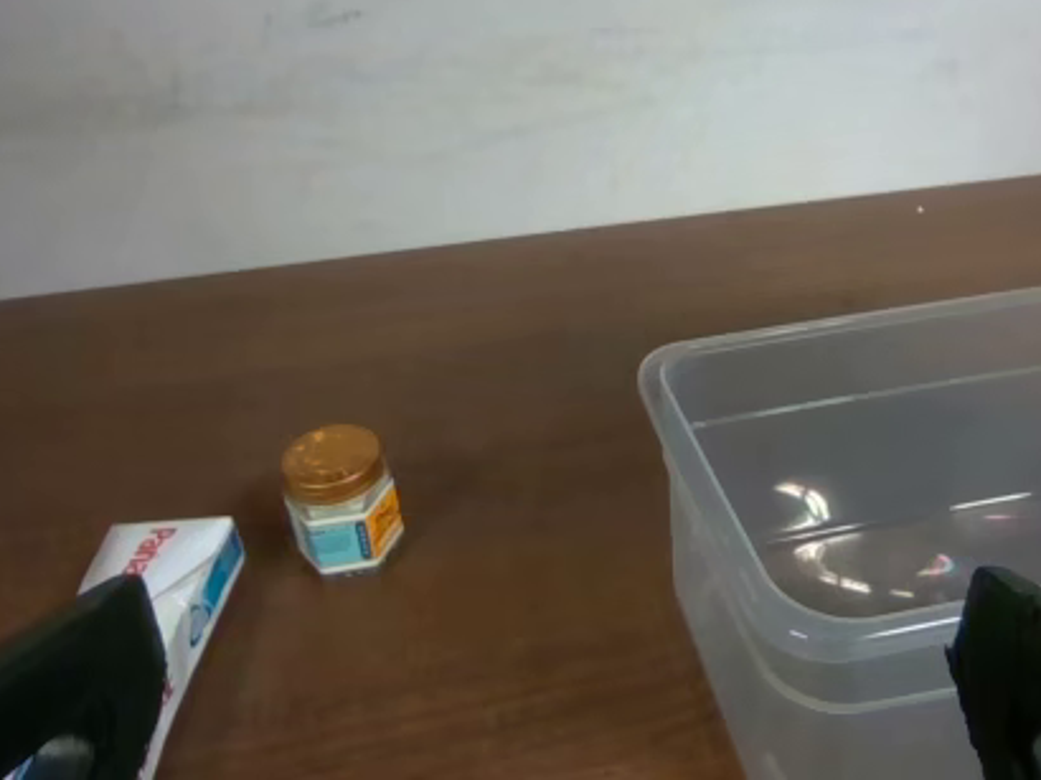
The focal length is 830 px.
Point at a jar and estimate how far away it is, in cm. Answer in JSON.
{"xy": [341, 499], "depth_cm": 31.8}
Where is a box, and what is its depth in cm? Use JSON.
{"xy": [1024, 433], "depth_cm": 32.9}
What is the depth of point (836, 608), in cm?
30.4
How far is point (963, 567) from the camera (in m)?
0.315
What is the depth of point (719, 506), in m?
0.223
